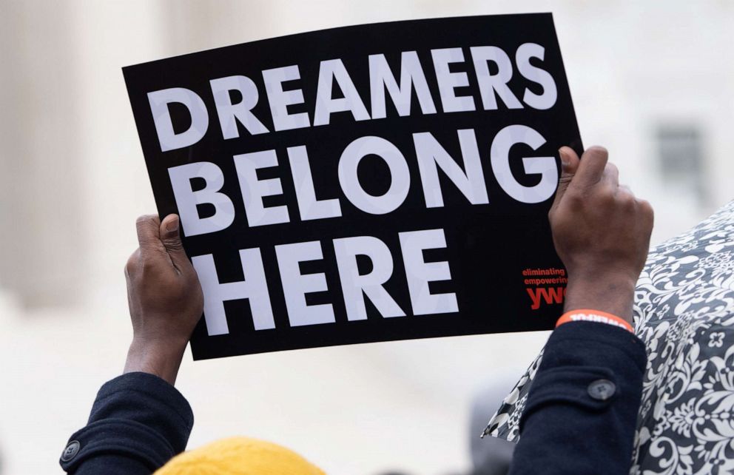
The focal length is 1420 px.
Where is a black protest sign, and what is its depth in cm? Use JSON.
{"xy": [364, 180], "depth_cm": 165.7}
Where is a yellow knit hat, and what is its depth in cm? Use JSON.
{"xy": [240, 459], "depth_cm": 123.5}
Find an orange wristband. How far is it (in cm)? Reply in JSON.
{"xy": [593, 318], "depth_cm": 139.0}
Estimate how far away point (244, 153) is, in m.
1.685
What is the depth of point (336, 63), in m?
1.633
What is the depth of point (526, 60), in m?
1.577
